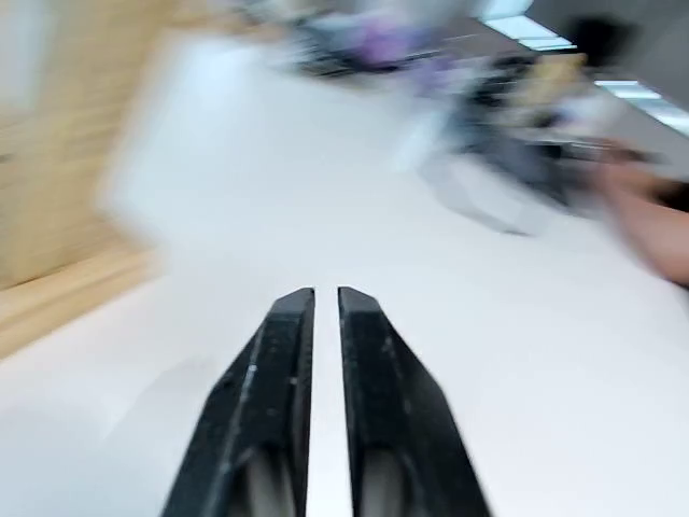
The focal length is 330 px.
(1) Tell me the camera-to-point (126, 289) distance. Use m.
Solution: 0.199
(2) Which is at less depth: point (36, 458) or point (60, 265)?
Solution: point (36, 458)
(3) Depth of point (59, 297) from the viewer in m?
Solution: 0.166
